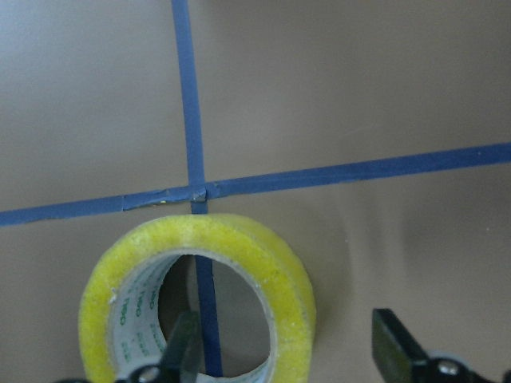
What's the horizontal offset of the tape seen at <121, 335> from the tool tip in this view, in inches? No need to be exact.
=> left by 3 in
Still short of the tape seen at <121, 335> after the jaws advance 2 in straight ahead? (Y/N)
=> N
